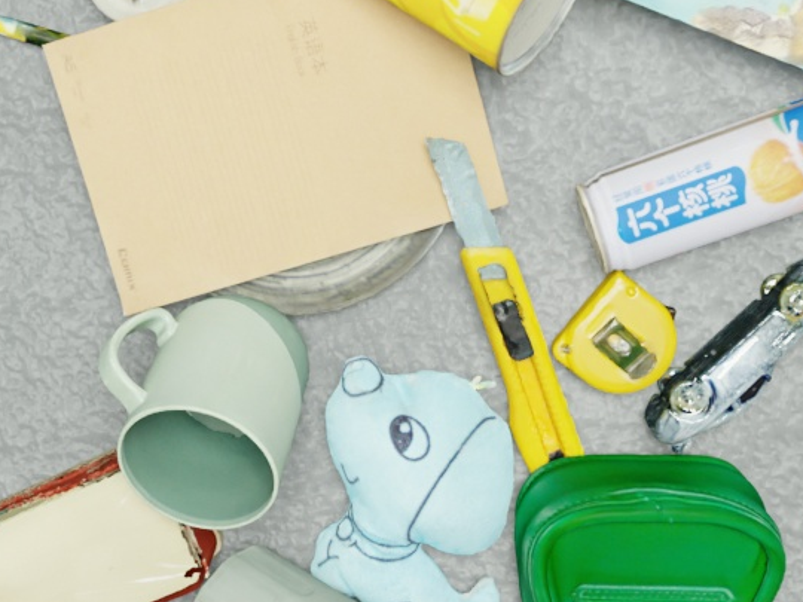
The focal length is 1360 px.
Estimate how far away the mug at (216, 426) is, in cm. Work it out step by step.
Endpoints: (208, 296), (208, 530)
Real size ≈ 12.2 cm
Size in the image = 530 - 296 = 234 px
Distance from the camera = focal length × real size / size in the image = 1360 × 12.2 / 234 = 70.9 cm
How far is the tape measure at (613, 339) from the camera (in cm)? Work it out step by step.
Endpoints: (654, 297), (588, 384)
Real size ≈ 5.8 cm
Size in the image = √((654 - 588)² + (384 - 297)²) = 109 px
Distance from the camera = focal length × real size / size in the image = 1360 × 5.8 / 109 = 72.4 cm
